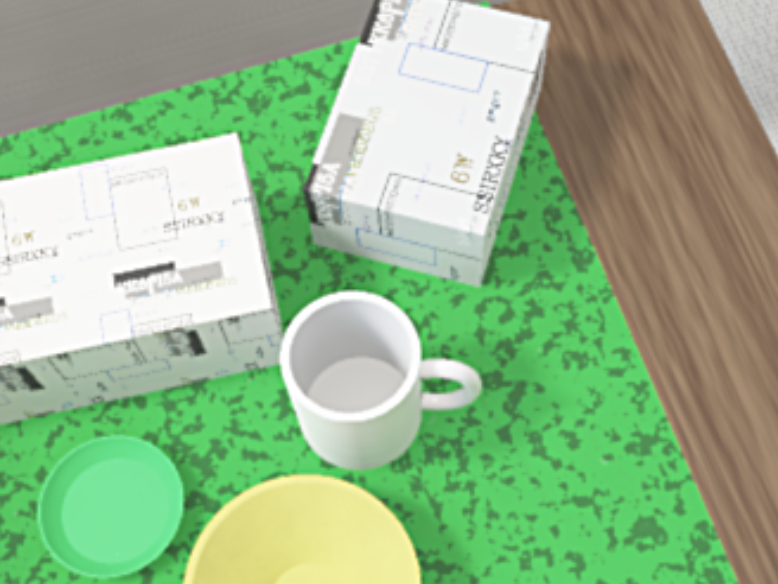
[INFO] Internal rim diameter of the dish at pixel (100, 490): 8 cm
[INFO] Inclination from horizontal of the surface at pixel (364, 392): 0°
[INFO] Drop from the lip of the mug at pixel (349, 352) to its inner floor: 9 cm
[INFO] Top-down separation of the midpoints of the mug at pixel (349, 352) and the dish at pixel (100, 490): 16 cm
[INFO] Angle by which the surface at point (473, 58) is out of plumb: 90°
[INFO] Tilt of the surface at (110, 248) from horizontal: 0°
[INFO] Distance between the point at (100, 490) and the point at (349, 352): 17 cm
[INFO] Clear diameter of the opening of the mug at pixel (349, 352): 7 cm
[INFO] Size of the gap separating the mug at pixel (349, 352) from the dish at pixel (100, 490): 8 cm
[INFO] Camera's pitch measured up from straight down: 25°
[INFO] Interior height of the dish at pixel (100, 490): 1 cm
